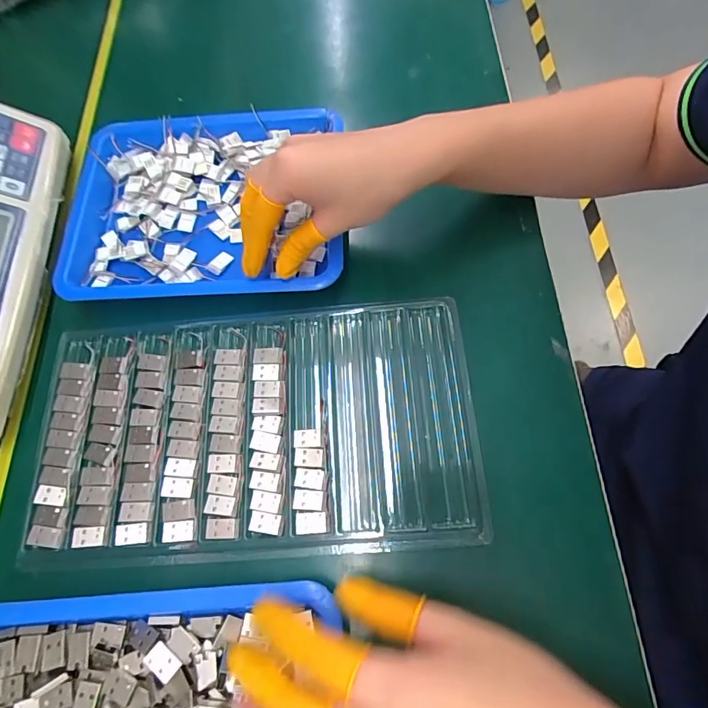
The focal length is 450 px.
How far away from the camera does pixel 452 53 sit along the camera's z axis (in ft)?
1.399

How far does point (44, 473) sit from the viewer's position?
29.7 centimetres

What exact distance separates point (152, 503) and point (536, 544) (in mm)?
250

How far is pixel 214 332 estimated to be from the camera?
1.088 ft

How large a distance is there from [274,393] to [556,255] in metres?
1.060

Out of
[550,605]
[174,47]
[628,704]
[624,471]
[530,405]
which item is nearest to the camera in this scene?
[628,704]

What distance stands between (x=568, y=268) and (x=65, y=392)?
115.0 centimetres

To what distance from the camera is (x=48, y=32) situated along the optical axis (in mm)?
536

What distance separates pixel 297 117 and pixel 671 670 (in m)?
0.524

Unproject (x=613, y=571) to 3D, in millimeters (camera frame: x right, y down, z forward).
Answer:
(157, 132, 273)

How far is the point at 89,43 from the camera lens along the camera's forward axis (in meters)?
0.567

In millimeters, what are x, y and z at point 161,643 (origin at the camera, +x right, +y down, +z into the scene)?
(-107, 162, 251)

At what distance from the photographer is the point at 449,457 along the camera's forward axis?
0.290 metres

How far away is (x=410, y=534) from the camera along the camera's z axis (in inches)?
10.58

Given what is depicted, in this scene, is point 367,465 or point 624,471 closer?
point 367,465

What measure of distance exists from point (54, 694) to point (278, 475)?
0.162 meters

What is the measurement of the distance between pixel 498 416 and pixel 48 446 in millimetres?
313

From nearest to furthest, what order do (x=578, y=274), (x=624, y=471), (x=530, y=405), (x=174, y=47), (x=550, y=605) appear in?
(x=550, y=605) < (x=530, y=405) < (x=624, y=471) < (x=174, y=47) < (x=578, y=274)

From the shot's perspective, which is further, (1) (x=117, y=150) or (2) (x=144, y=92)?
(2) (x=144, y=92)

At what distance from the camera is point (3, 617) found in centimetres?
25.4

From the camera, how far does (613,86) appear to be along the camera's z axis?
0.314 m

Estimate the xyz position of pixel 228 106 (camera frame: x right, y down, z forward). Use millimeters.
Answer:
(-206, -408, 740)

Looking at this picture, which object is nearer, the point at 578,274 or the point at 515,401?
the point at 515,401
